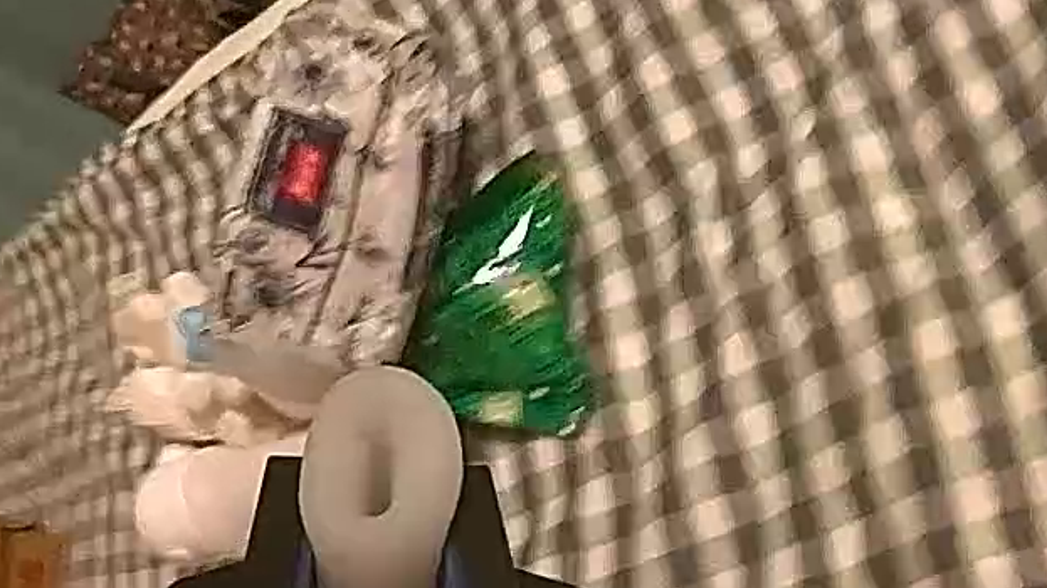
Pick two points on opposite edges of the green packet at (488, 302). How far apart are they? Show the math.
Physical size ≈ 7.4 cm
Endpoints: (475, 194), (505, 427)
Size in pixels = sqrt((505 - 475)^2 + (427 - 194)^2) = 235 px
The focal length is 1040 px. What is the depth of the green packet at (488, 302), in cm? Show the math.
Distance from the camera = focal length * physical size / size in pixels = 1040 * 7.4 / 235 = 32.7 cm
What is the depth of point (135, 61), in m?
1.863
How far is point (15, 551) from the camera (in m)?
0.481
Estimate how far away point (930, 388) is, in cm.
22.2
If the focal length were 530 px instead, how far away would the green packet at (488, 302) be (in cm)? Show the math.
Distance from the camera = focal length * physical size / size in pixels = 530 * 7.4 / 235 = 16.7 cm
